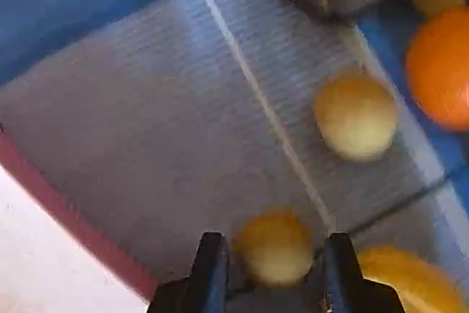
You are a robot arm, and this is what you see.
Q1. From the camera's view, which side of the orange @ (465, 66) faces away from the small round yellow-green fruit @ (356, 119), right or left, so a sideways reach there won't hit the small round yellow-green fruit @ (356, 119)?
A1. right

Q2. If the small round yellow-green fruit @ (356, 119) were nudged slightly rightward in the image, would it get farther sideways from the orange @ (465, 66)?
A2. no

